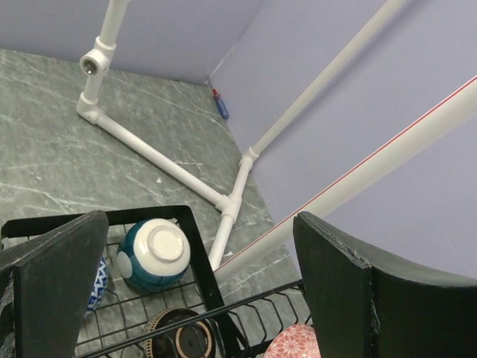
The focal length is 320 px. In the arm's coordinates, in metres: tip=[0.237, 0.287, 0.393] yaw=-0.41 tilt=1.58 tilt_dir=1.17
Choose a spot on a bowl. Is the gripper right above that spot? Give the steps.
Bowl: pixel (154, 250)
Going straight down, the gripper lands: below the picture
Offset right in the picture ≈ 0.082 m
Offset up in the picture ≈ 0.142 m
Picture right, in the arm's axes = (cos(yaw), sin(yaw)) = (cos(-0.41), sin(-0.41)) = (0.917, -0.399)
Picture up, in the arm's axes = (-sin(yaw), cos(yaw)) = (0.399, 0.917)
Move = offset right * picture right + offset up * picture up = 0.082 * (0.917, -0.399) + 0.142 * (0.399, 0.917) = (0.132, 0.097) m
Goal = tip + move = (0.237, 0.287) + (0.132, 0.097) = (0.369, 0.384) m
Distance to move = sqrt(0.132^2 + 0.097^2) = 0.164 m
Lined up (within 0.02 m)? 0.164 >= 0.02, so no
